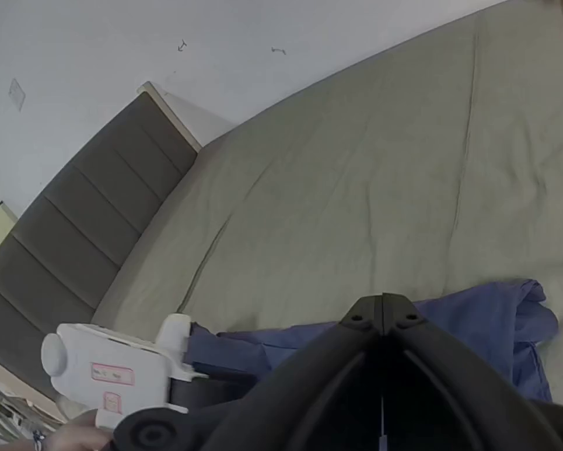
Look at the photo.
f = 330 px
What is the depth value of the point at (413,316)? Reply in plain English. The depth of the point at (413,316) is 0.091 m.
Q: distance between the point at (413,316) and the point at (506,65)? Reply in plain English. The point at (506,65) lies at a distance from the point at (413,316) of about 0.605 m.
Tell me the distance from the viewpoint to the point at (506,65). Reply in plain English. The estimated depth of the point at (506,65) from the camera is 0.453 m.
How far is the point at (483,73) away from the point at (273,151)? Reply in plain English. The 3D distance between the point at (483,73) and the point at (273,151) comes to 0.539 m.
Let me know the depth of the point at (483,73). Reply in plain English. From the lens, the point at (483,73) is about 0.485 m away.
quick q: the point at (273,151) under 0.35 m from the cam? Yes or no? no
Please report the distance between the lens and the point at (146,114). Reply in plain English. The depth at the point at (146,114) is 1.270 m.
